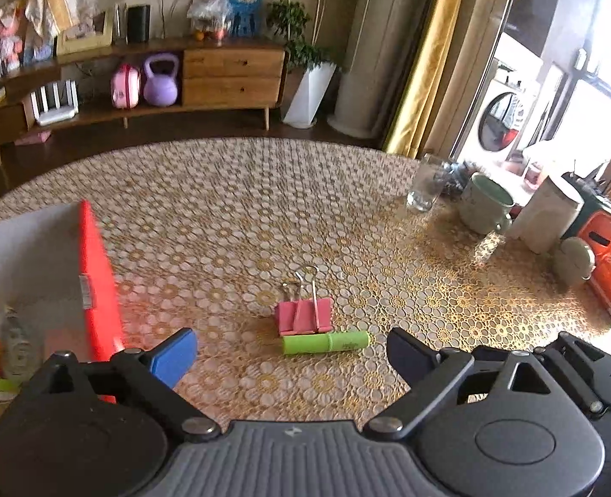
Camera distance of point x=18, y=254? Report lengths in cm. around 19.7cm
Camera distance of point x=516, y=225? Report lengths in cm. around 47.0cm
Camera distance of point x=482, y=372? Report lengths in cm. around 8.0cm
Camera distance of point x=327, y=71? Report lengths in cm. around 153.8cm
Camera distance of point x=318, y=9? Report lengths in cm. around 134.5cm
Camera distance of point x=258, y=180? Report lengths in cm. around 45.3cm
